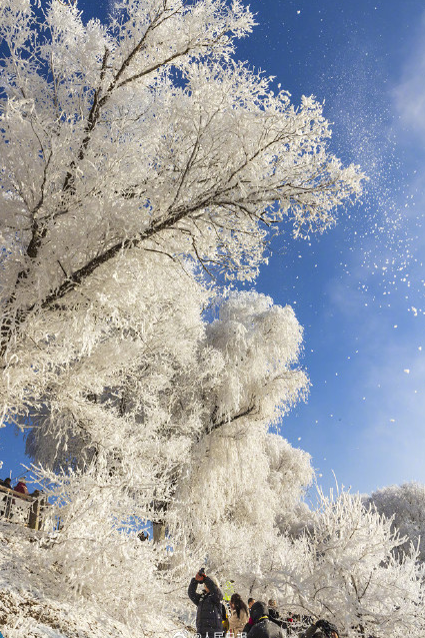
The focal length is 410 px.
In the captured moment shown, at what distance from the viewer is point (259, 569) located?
10458mm

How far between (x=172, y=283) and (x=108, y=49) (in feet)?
10.7

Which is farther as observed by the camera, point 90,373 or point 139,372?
point 139,372

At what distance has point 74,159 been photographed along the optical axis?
461cm

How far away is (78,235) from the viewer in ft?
14.8

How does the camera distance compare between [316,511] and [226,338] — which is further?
[226,338]

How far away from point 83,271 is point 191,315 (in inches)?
286

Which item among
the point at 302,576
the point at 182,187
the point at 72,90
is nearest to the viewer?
the point at 182,187

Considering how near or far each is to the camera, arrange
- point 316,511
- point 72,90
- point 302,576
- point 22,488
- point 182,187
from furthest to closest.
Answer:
point 22,488
point 316,511
point 302,576
point 72,90
point 182,187

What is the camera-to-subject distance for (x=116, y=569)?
5.95 metres

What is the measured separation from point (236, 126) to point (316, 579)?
647 cm

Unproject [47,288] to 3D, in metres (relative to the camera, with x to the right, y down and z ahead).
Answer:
(-1.81, -0.33, 4.49)

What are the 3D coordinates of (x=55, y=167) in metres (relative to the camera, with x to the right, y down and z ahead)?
(-1.74, -1.67, 4.52)

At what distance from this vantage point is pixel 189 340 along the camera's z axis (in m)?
12.2

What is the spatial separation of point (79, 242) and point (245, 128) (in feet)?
7.45

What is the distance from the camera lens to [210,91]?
476 centimetres

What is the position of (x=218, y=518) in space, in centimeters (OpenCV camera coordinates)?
(19, 631, 1304)

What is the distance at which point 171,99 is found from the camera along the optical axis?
233 inches

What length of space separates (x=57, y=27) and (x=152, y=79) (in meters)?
1.39

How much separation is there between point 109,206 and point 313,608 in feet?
20.9

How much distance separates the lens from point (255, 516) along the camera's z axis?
52.4ft

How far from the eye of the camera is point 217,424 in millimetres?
13475

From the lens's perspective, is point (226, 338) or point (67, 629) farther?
point (226, 338)
